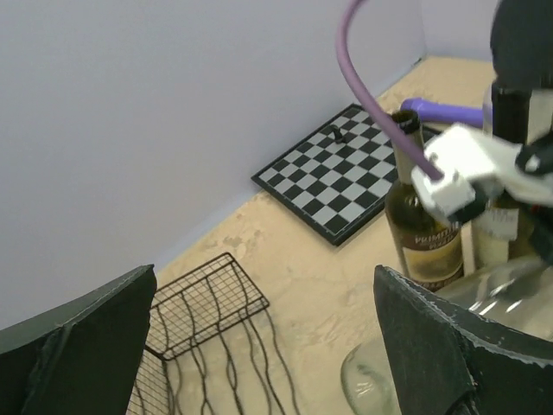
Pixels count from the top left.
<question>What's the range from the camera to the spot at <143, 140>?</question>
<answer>70 cm</answer>
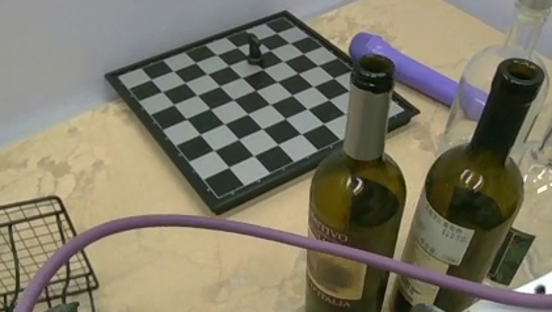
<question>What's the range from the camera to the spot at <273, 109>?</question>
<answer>76 cm</answer>
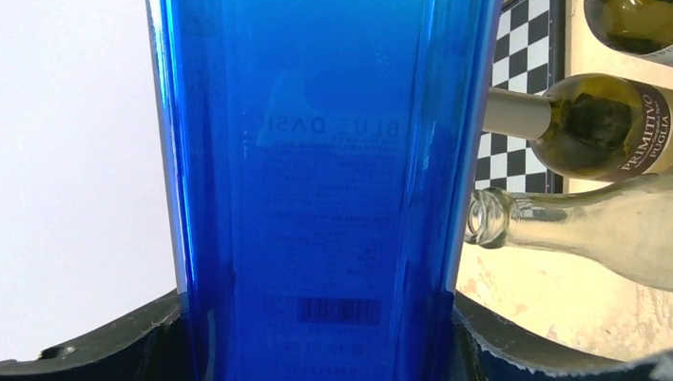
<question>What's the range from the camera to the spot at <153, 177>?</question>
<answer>63 cm</answer>
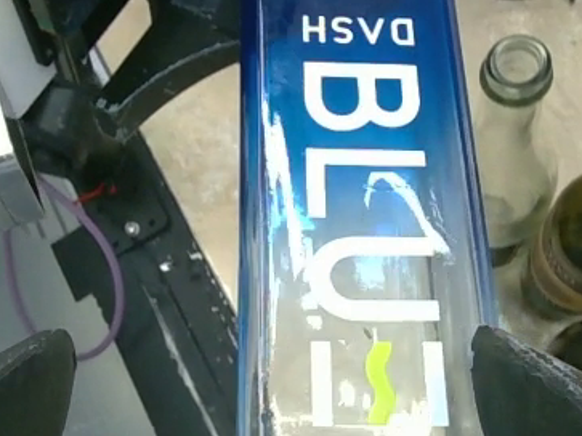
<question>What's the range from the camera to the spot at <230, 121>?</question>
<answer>67 cm</answer>
